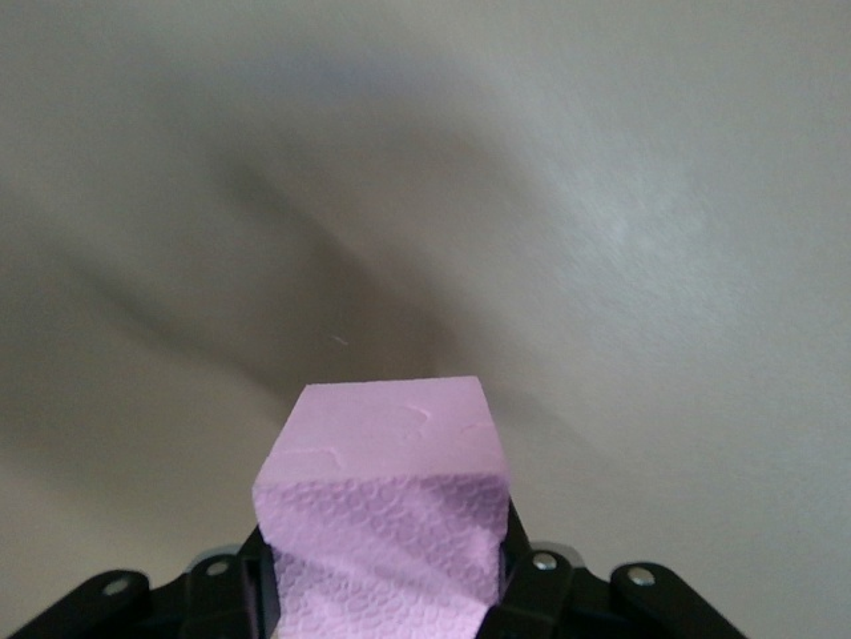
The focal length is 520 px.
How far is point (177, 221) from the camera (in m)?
0.212
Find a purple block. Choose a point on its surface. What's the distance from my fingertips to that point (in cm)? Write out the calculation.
Where the fingertips would meet: pixel (394, 509), depth ≈ 16.4 cm
Purple block: pixel (382, 482), depth ≈ 11.6 cm
Ahead = object depth − fingertip depth = 11.6 − 16.4 = -4.8 cm
Right of the fingertips ≈ 0.0 cm
Down from the fingertips ≈ -2.3 cm
Straight-line distance = √(ahead² + right² + down²) = √((-4.8)² + 0.0² + (-2.3)²) = 5.3 cm
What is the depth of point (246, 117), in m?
0.198
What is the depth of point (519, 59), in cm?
18.5
